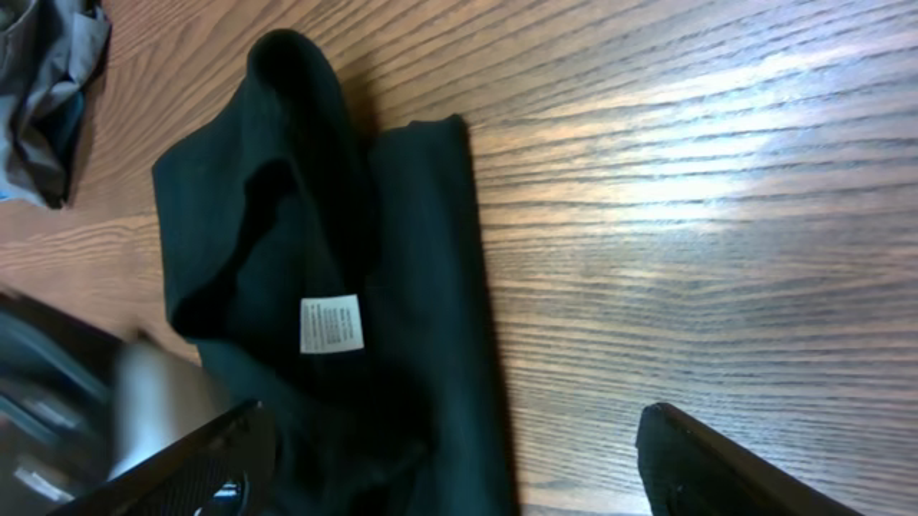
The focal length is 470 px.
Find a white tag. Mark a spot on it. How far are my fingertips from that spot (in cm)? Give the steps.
Where the fingertips would meet: at (453, 427), depth ≈ 9.5 cm
White tag: at (330, 314), depth ≈ 23.6 cm
Forward = object depth - fingertip depth = 23.6 - 9.5 = 14.1 cm
Right of the fingertips ≈ -6.3 cm
Down from the fingertips ≈ -0.5 cm
Straight-line distance = √(forward² + right² + down²) = √(14.1² + (-6.3)² + (-0.5)²) = 15.5 cm
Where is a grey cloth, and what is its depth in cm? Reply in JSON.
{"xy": [52, 42], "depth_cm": 37.3}
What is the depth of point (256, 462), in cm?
8.7
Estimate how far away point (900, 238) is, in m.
0.139
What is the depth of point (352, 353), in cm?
23.6
